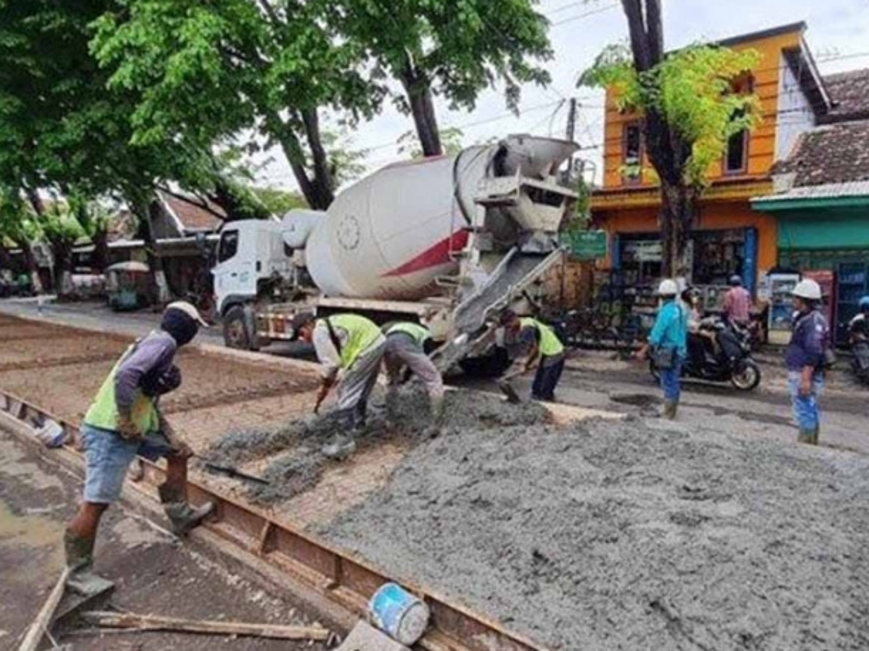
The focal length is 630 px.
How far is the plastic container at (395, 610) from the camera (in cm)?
277.0
